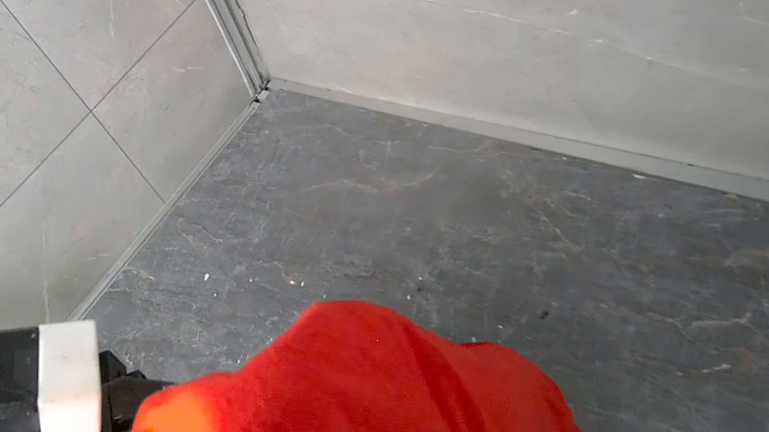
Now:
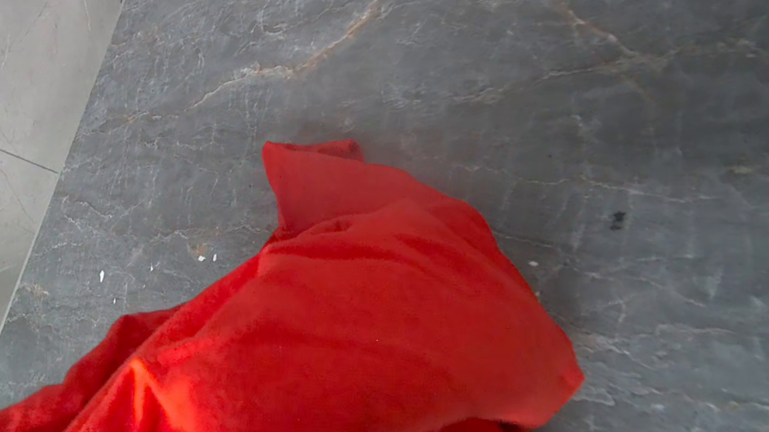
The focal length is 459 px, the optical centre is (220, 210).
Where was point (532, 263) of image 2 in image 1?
[499, 326]
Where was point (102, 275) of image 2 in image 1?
[207, 276]
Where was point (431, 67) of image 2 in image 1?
[463, 215]
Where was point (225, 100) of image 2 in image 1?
[326, 193]
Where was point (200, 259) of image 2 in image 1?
[291, 282]
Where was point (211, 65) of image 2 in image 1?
[320, 169]
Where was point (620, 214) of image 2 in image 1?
[546, 312]
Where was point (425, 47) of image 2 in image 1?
[462, 203]
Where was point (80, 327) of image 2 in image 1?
[180, 306]
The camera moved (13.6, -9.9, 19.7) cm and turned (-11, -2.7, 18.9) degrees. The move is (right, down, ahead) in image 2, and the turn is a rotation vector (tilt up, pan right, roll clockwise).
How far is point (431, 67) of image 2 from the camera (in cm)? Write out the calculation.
Match in image 1: (463, 215)
Lens distortion: small, but non-square pixels can throw off triangulation
Estimated depth ≈ 29.1 cm
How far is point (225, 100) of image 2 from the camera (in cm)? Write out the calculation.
Match in image 1: (326, 193)
Lens distortion: small
Without the rotation = (326, 193) rotated by (11, 2.7, -18.9) degrees = (326, 65)
Disparity in x = 326 - 225 = 101 px
Pixels from centre = 326 - 220 = 106 px
Depth = (focal length * move right - pixels from centre * move ahead) / disparity = (459 * 13.6 - 106 * 19.7) / 101 = (6242.4 - 2088.2) / 101 = 4154.2 / 101 = 41.1 cm
